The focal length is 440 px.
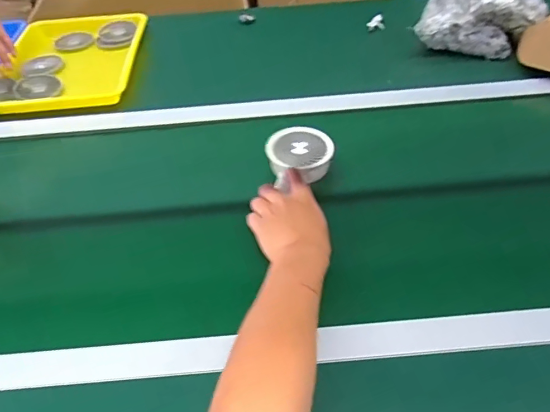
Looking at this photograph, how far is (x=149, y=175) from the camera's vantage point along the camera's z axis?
4.573 ft

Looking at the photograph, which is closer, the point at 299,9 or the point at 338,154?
the point at 299,9

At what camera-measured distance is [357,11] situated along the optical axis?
93.7 cm

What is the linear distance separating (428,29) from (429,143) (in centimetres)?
33.3

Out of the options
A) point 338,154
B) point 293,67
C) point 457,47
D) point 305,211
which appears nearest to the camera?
point 305,211

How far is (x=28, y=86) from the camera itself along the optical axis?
839 mm

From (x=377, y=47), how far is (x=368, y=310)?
1.945 ft

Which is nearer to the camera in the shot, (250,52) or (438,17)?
(438,17)

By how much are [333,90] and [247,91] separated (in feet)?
0.662

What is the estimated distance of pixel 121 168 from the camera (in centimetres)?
130.9

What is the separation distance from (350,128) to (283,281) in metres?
0.841

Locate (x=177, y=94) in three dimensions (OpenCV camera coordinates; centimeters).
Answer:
(-22.1, -25.2, 108.2)

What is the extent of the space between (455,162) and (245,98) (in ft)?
1.749

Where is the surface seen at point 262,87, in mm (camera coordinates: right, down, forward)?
(-24, -266, 1061)

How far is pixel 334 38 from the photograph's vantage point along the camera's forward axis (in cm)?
95.7

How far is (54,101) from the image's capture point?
0.840 m

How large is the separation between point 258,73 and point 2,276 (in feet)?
2.476

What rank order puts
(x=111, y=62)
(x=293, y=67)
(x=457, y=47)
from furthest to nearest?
1. (x=293, y=67)
2. (x=111, y=62)
3. (x=457, y=47)

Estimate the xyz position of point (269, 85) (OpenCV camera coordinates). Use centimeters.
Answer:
(-0.7, -27.0, 105.4)

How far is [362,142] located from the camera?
1182 mm

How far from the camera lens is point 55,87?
852 mm

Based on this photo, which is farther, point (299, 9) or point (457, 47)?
point (299, 9)

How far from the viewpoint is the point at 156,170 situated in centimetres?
134.1
